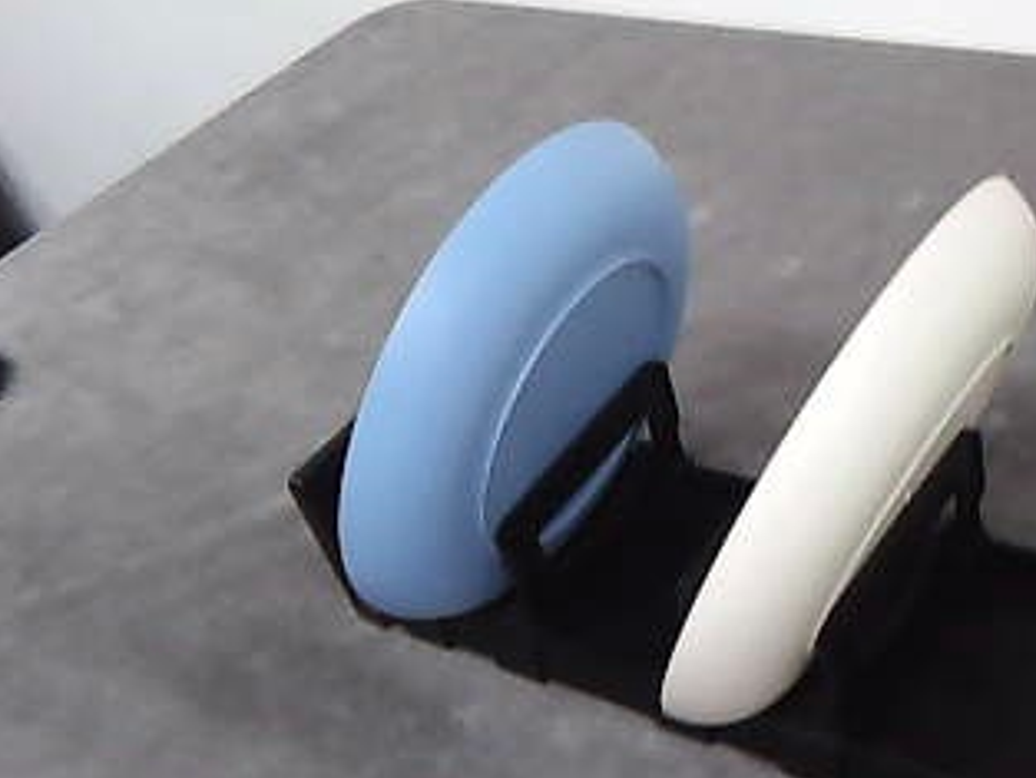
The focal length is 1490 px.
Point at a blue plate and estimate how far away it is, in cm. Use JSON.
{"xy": [554, 292], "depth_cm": 48.7}
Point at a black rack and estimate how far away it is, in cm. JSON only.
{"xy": [974, 693], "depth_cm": 51.7}
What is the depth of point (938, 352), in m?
0.396
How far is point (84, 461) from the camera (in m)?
0.752
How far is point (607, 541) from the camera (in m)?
0.595
